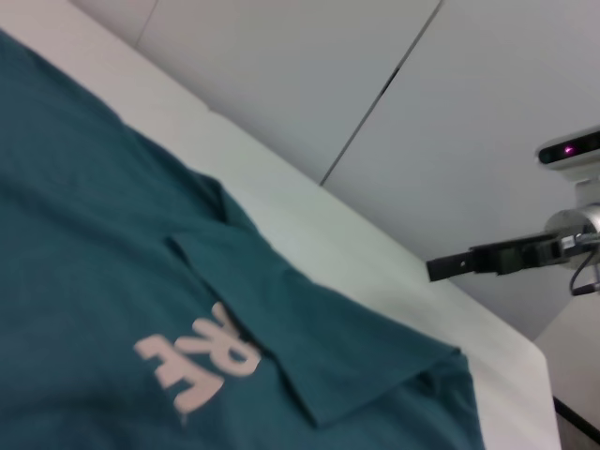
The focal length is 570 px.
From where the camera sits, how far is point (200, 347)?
35.1 centimetres

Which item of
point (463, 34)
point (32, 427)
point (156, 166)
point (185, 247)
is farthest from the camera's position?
point (463, 34)

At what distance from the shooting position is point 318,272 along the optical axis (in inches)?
22.41

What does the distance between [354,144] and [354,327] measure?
451 millimetres

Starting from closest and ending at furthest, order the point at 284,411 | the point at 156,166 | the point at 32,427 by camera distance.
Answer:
the point at 32,427 < the point at 284,411 < the point at 156,166

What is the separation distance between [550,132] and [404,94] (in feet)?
0.663

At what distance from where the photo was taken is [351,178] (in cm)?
87.2

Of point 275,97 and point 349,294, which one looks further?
point 275,97

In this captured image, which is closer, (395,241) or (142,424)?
(142,424)

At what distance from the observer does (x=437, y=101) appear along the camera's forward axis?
80.9cm

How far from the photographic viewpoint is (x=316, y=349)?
41.2cm

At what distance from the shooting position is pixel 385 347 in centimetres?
45.8

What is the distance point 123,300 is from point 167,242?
0.093 meters

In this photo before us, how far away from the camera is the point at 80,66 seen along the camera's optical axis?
704 millimetres

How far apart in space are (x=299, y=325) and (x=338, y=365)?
4.0 cm

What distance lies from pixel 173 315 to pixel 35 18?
587 mm

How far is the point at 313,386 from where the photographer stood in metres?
0.379

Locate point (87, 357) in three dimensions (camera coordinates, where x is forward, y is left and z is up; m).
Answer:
(0.294, 0.105, -0.066)

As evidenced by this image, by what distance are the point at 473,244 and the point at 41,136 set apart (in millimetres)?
593

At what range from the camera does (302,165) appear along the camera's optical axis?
2.934 feet

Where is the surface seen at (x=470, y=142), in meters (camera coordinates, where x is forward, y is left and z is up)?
(0.805, -0.247, 0.121)

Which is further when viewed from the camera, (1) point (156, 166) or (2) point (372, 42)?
(2) point (372, 42)

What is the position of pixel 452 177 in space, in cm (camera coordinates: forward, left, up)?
(82.2, -22.7, 7.4)
